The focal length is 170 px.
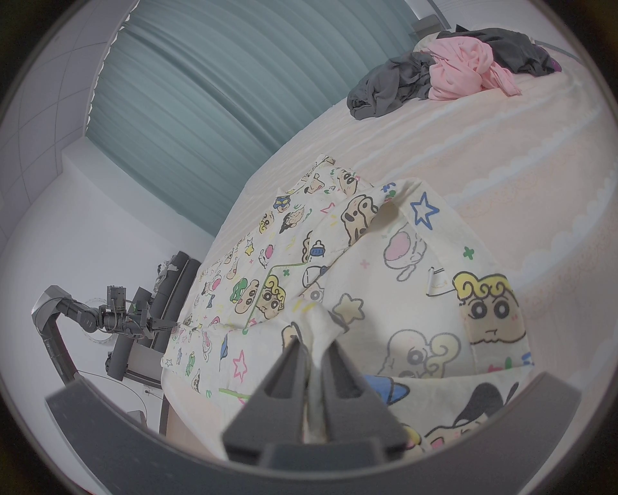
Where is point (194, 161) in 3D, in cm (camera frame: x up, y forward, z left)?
(93.6, 145.6, 123.4)

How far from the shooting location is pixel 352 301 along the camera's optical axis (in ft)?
0.391

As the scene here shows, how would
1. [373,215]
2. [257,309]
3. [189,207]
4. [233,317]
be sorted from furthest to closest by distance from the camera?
[189,207], [233,317], [257,309], [373,215]

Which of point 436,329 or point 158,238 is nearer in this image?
point 436,329

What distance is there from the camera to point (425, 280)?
3.69 inches

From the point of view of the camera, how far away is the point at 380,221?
0.468ft

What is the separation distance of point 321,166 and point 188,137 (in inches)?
72.50

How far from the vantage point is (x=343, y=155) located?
297 millimetres

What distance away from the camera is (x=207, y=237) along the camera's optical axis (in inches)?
86.98

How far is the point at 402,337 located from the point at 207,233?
8.768 feet

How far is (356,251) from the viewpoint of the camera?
14.0cm

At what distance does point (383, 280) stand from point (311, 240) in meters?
0.094

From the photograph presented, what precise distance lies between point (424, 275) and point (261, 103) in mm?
1632

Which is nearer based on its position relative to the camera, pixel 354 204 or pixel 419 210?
pixel 419 210

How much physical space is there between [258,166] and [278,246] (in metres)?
1.609

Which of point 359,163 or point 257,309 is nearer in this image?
point 257,309

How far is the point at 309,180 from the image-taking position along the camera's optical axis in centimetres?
30.3

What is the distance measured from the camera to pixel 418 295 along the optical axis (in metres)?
0.092

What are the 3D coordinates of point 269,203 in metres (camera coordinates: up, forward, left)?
(0.122, 0.438, 0.106)

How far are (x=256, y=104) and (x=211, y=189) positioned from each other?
108.3 cm

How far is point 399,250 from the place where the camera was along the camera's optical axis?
120mm

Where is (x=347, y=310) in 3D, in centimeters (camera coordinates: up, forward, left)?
(-4.6, 11.7, -2.9)

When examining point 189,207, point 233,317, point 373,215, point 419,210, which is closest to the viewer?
point 419,210
